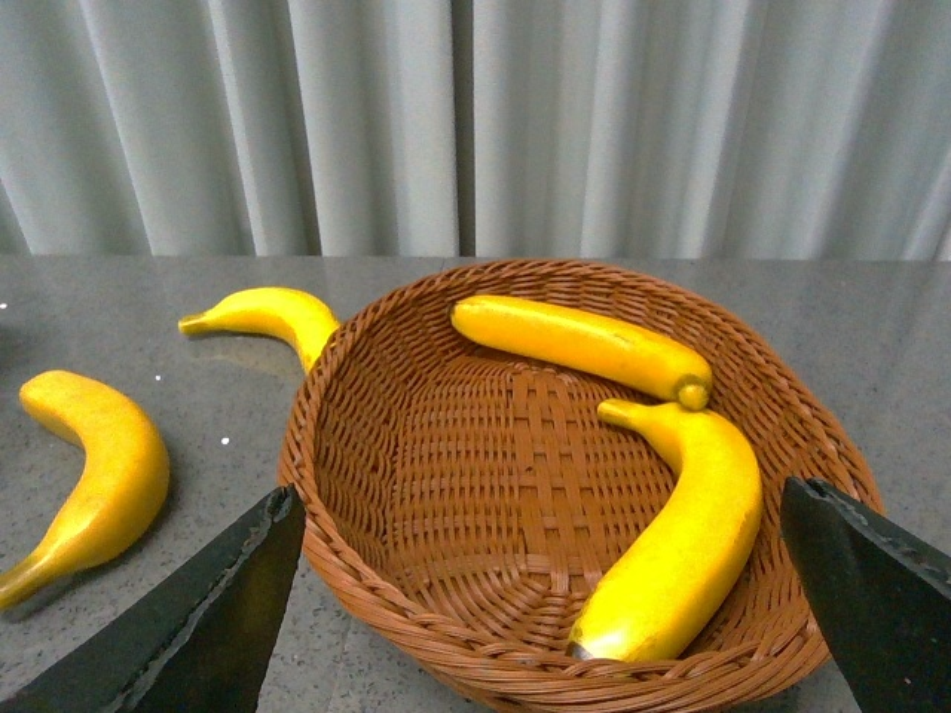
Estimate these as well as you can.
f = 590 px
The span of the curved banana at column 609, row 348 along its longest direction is 6.9 in.
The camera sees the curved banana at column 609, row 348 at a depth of 14.8 in.
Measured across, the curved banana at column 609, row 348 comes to 1.5 in.
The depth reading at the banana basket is 12.4 in.
